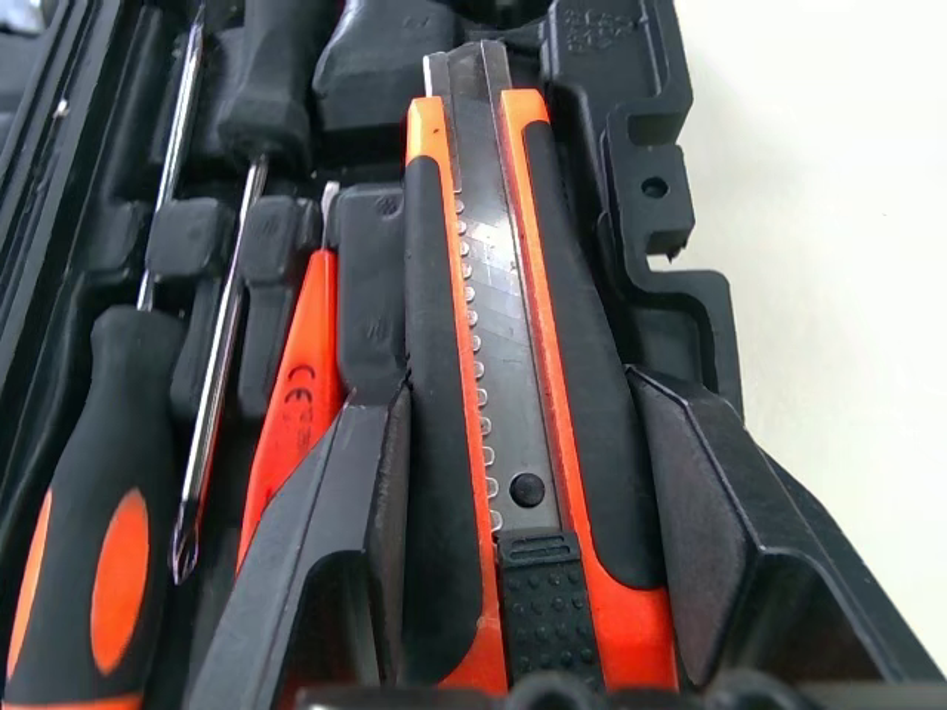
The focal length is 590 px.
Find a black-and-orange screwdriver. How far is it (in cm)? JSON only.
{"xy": [86, 624], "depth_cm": 10.1}
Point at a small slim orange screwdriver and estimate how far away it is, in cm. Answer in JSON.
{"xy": [307, 392], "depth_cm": 11.0}
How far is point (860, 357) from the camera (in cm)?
11.8
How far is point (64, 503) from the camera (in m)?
0.110
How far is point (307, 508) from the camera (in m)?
0.064
